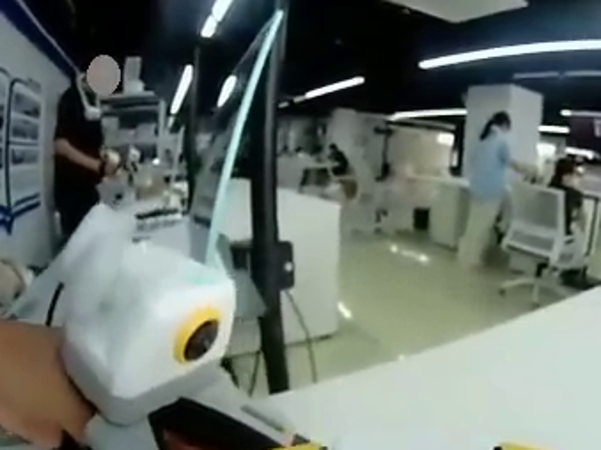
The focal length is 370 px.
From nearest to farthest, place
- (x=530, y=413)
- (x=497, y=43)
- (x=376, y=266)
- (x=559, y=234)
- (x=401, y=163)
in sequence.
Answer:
(x=530, y=413)
(x=559, y=234)
(x=376, y=266)
(x=497, y=43)
(x=401, y=163)

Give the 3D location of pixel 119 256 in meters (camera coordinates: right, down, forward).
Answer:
(-0.073, 0.009, 0.136)

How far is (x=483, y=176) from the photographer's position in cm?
307.0

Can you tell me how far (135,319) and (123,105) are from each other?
16.247 ft

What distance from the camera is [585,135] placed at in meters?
2.56

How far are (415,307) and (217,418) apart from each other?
8.044 ft

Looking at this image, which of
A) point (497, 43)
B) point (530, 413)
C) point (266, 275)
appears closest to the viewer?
point (530, 413)

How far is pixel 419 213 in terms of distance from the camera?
14.689 feet

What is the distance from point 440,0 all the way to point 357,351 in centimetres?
296.0

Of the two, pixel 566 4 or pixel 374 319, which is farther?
pixel 566 4

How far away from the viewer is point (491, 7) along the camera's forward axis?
104.02 inches

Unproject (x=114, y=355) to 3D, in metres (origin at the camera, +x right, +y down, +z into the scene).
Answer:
(-0.073, 0.044, 0.123)

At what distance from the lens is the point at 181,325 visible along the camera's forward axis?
135 mm

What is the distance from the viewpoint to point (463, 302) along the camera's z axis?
8.093ft

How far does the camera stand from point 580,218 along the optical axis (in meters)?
2.34

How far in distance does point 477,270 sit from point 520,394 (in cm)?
316.7

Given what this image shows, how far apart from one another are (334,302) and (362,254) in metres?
1.82

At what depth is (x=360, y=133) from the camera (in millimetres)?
5089

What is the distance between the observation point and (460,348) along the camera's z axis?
0.48m

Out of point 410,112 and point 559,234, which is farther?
point 410,112

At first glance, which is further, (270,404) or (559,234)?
(559,234)

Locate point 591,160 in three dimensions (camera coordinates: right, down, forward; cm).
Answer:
(250.4, -68.8, 257.2)

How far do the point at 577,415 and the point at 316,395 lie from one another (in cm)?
30.9
